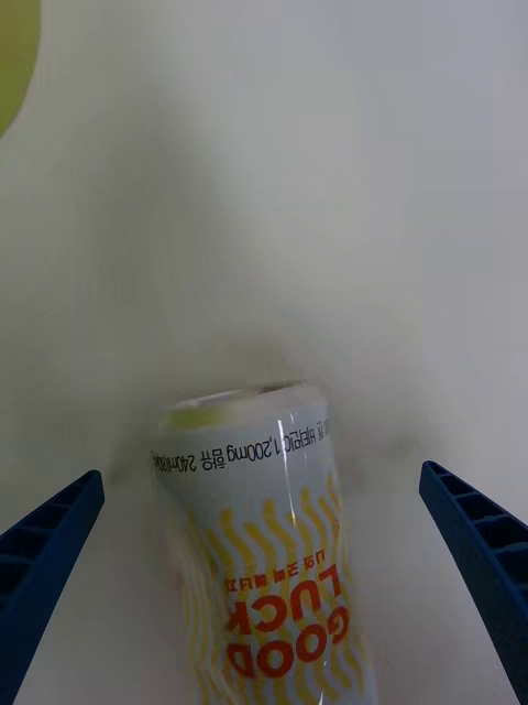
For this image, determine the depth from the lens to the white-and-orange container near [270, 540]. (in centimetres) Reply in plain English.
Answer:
The distance from the camera to the white-and-orange container near [270, 540] is 9.8 cm.
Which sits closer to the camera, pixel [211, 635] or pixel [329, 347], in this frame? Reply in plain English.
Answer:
Of pixel [211, 635] and pixel [329, 347], the lower depth value goes to pixel [211, 635].
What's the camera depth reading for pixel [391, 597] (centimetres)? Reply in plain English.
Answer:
The photo places pixel [391, 597] at a depth of 15.4 cm.
